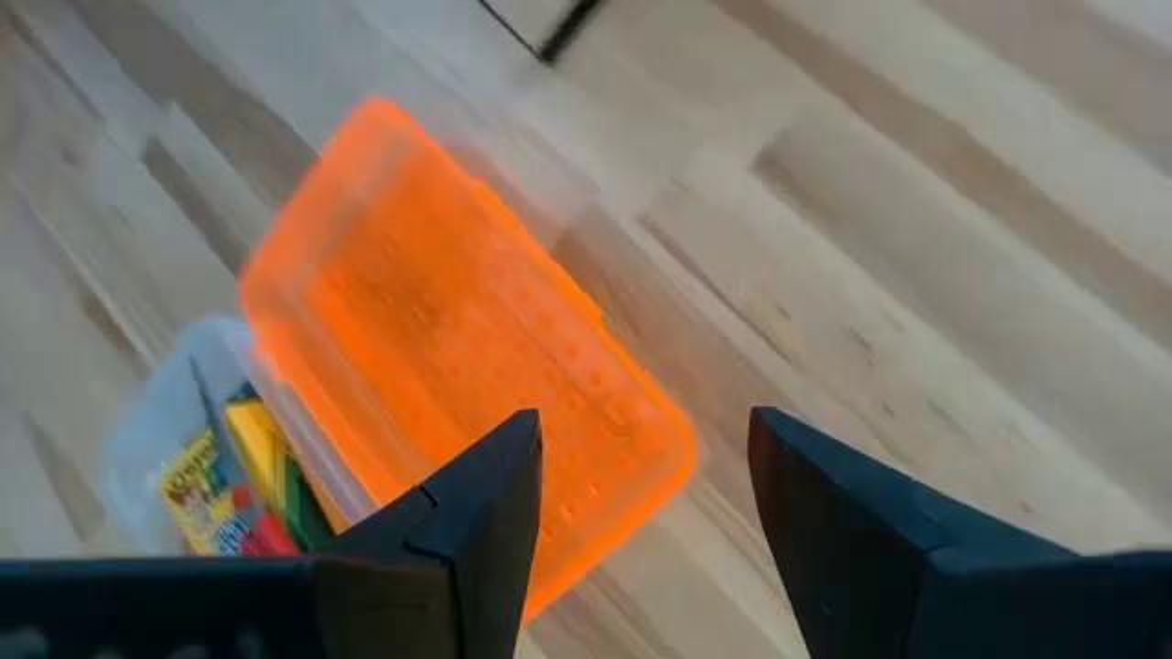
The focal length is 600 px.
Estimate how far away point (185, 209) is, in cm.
34.8
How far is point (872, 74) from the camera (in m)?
0.229
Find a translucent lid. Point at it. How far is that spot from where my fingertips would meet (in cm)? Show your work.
Where the fingertips would meet: pixel (656, 434), depth ≈ 10.9 cm
Translucent lid: pixel (429, 328), depth ≈ 28.7 cm
Ahead = object depth - fingertip depth = 28.7 - 10.9 = 17.8 cm
Right of the fingertips ≈ -9.2 cm
Down from the fingertips ≈ -2.1 cm
Distance = √(ahead² + right² + down²) = √(17.8² + (-9.2)² + (-2.1)²) = 20.1 cm
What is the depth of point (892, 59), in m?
0.227
